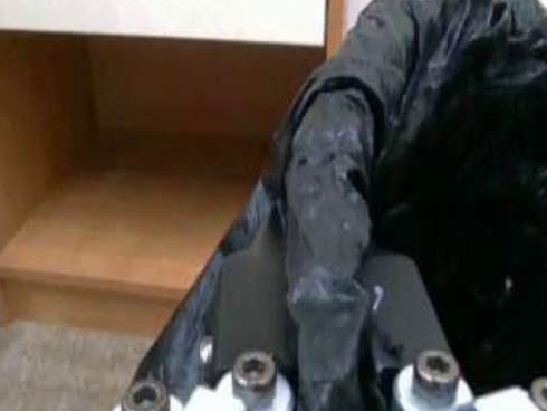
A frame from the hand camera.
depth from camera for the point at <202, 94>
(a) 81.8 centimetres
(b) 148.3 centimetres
a
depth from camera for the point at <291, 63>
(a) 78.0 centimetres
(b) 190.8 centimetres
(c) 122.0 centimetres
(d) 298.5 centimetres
a
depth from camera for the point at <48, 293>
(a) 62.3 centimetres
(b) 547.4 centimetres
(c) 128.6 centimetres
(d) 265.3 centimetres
a
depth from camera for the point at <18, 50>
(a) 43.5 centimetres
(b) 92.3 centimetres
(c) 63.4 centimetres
c
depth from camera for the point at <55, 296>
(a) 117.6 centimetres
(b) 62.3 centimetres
b
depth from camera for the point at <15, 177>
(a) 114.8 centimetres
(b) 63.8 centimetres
b
